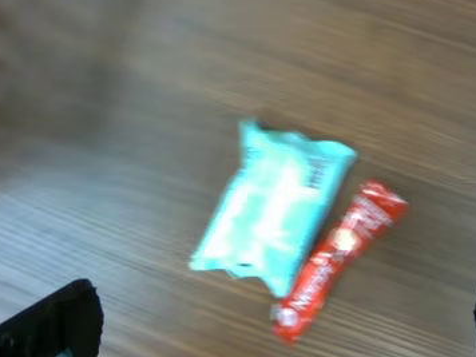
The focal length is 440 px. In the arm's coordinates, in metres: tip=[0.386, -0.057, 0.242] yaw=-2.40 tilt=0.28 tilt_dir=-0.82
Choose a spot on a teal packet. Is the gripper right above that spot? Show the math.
Teal packet: pixel (285, 182)
Spot straight below the gripper: (290, 141)
Gap right in the picture ≈ -0.003 m
Gap up in the picture ≈ -0.028 m
Picture right, in the arm's axes = (cos(yaw), sin(yaw)) = (cos(-2.40), sin(-2.40)) = (-0.737, -0.675)
Picture up, in the arm's axes = (-sin(yaw), cos(yaw)) = (0.675, -0.737)
Move = gap right × picture right + gap up × picture up = -0.003 × (-0.737, -0.675) + (-0.028) × (0.675, -0.737) = (-0.017, 0.023) m
Goal = tip + move = (0.386, -0.057) + (-0.017, 0.023) = (0.369, -0.034) m
Distance to move = √((-0.017)² + 0.023²) = 0.029 m
Lined up (within 0.02 m)? 0.029 ≥ 0.02, so no
